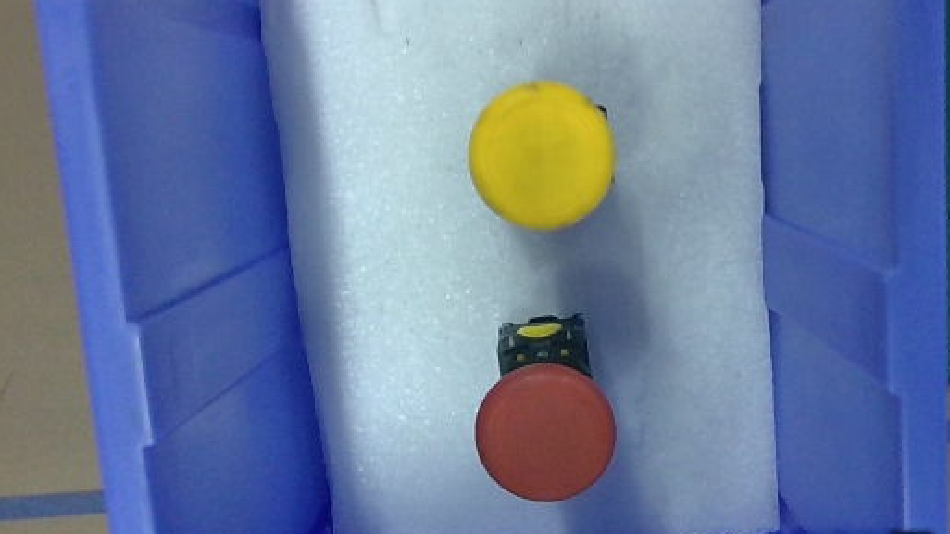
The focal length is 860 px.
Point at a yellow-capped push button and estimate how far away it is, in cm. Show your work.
Location: (543, 147)
Opposite edges: (541, 82), (541, 228)
Apparent span = 228 - 82 = 146 px
Actual span ≈ 3.8 cm
Depth = focal length * actual span / apparent span = 860 * 3.8 / 146 = 22.4 cm
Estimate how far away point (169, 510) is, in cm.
21.2
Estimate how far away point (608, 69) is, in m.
0.30
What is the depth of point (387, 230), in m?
0.30
